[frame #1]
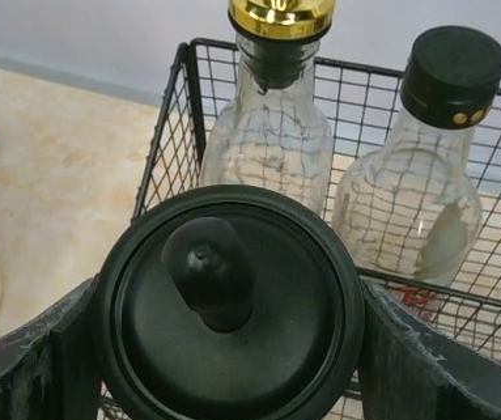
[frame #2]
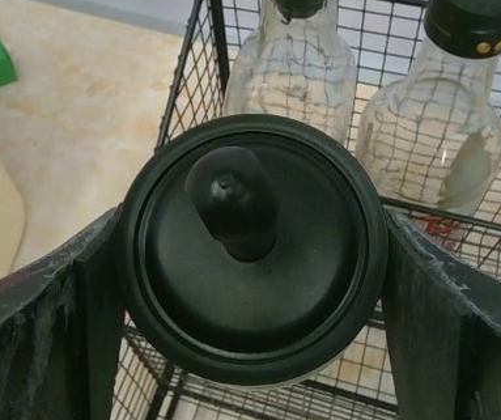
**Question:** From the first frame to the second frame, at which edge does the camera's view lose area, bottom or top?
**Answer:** Top

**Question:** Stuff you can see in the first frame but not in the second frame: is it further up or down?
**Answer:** Up

